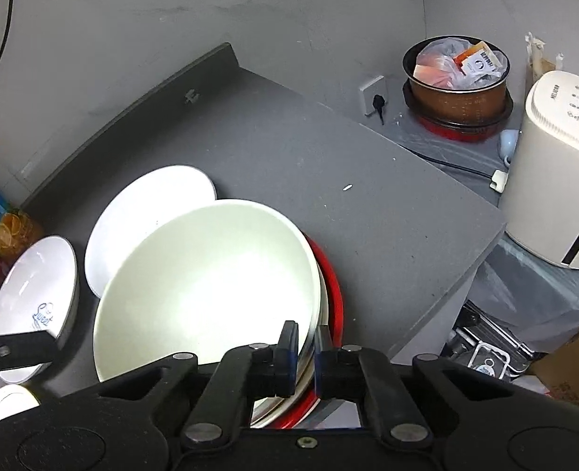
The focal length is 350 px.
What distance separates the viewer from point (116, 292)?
197 millimetres

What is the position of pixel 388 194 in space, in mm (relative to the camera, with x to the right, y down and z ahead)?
(91, -38, 313)

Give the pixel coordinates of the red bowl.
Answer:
(335, 294)

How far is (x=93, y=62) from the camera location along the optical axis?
413 millimetres

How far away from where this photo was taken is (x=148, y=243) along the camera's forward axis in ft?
0.685

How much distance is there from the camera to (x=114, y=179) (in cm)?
46.3

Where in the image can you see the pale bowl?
(204, 289)

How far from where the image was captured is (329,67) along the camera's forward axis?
2.221 feet

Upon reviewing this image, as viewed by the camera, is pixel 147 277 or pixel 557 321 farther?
pixel 557 321

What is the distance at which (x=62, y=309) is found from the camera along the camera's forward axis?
0.352 metres

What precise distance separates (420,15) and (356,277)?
789 millimetres

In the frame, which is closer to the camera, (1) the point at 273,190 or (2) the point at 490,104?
(1) the point at 273,190

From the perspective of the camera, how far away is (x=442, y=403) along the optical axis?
0.064 metres

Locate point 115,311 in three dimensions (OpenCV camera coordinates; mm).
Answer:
(-108, 45, 193)

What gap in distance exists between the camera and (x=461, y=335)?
2.270 ft

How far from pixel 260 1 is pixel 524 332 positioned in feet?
2.539

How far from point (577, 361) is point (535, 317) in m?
0.137

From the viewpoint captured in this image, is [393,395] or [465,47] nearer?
[393,395]

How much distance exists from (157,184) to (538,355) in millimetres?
791
